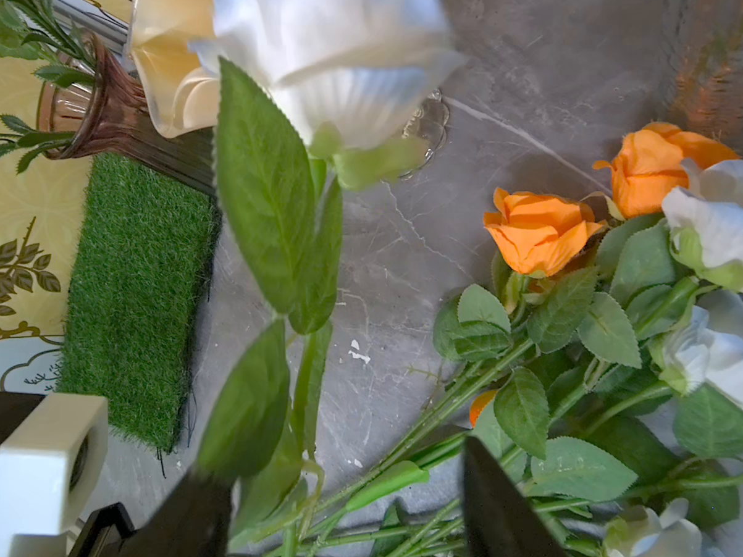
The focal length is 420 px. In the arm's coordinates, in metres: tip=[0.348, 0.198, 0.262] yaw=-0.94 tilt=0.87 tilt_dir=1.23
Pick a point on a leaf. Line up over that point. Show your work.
Leaf: at (714, 427)
Going straight down, the gripper lands at: (531, 369)
Gap right in the picture ≈ 0.091 m
Gap up in the picture ≈ -0.022 m
Picture right, in the arm's axes = (cos(yaw), sin(yaw)) = (cos(-0.94), sin(-0.94)) = (0.590, -0.808)
Picture up, in the arm's axes = (-sin(yaw), cos(yaw)) = (0.808, 0.590)
Move = gap right × picture right + gap up × picture up = 0.091 × (0.590, -0.808) + (-0.022) × (0.808, 0.590) = (0.036, -0.087) m
New position = tip + move = (0.348, 0.198) + (0.036, -0.087) = (0.384, 0.111) m
Distance to move = √(0.036² + (-0.087)²) = 0.094 m
Lined up already (within 0.02 m)? 0.094 ≥ 0.02, so no
